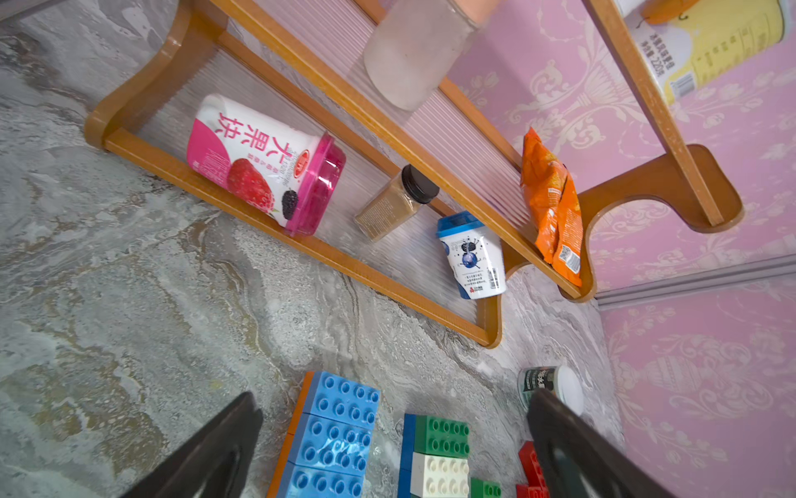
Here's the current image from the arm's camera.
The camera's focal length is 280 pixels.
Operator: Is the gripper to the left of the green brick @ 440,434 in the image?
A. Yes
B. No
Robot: A. Yes
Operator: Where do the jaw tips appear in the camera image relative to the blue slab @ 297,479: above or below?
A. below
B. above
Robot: B. above
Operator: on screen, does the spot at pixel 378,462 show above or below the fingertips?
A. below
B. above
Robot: A. below
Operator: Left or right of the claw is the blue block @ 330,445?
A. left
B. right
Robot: A. left
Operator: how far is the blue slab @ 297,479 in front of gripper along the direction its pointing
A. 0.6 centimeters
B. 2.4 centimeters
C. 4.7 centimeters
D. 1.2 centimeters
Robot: C. 4.7 centimeters
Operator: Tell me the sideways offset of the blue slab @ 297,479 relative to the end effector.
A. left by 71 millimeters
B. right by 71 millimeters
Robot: A. left by 71 millimeters
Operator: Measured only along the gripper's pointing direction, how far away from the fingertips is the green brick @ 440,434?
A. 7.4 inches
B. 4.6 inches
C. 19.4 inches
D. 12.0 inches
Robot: B. 4.6 inches
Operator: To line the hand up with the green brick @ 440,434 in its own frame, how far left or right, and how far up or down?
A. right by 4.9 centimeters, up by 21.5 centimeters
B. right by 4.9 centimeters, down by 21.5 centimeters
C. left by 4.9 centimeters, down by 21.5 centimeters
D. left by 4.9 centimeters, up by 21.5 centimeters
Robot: B. right by 4.9 centimeters, down by 21.5 centimeters
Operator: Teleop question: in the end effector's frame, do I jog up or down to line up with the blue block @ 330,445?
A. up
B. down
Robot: B. down
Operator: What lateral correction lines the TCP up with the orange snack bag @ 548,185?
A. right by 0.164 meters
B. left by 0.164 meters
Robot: A. right by 0.164 meters
